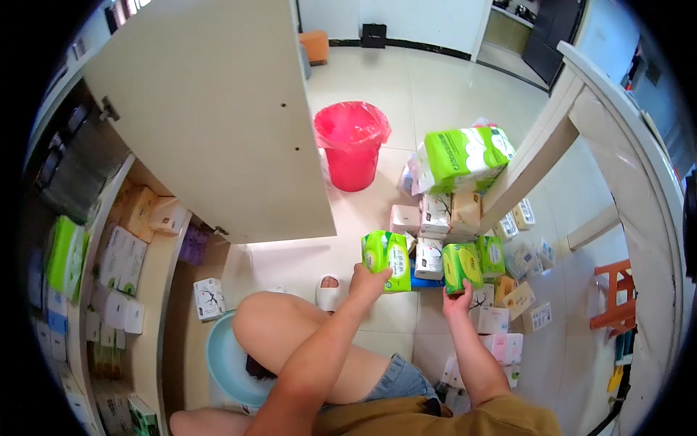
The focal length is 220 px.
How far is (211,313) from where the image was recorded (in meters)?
0.526

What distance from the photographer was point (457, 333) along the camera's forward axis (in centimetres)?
42.8

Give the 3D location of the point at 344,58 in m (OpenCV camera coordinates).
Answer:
(-0.131, -1.360, 1.431)

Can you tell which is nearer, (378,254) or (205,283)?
(378,254)

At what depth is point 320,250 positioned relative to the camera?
31.02 inches

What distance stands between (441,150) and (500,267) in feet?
1.390

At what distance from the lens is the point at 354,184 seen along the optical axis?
0.833 metres

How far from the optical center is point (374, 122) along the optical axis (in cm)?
68.8

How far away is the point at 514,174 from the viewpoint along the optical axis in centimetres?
45.3

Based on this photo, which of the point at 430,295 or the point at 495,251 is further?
the point at 430,295

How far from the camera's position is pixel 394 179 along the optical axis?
0.909 m

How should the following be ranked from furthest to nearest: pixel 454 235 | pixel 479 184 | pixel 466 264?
pixel 454 235 → pixel 479 184 → pixel 466 264

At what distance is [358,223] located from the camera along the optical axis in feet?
2.725

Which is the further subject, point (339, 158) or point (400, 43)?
point (400, 43)

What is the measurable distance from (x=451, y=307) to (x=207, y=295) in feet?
2.275

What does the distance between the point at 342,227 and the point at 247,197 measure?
0.411m

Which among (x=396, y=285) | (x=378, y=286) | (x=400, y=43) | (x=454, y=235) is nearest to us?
(x=378, y=286)

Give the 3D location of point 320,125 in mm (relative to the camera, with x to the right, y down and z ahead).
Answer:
(-138, -351, 710)

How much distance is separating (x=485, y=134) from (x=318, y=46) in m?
1.421

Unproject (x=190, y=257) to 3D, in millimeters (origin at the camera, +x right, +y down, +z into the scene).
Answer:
(-554, 100, 568)

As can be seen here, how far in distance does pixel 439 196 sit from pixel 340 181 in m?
0.369

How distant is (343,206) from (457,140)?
491mm

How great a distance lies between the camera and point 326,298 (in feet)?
2.234
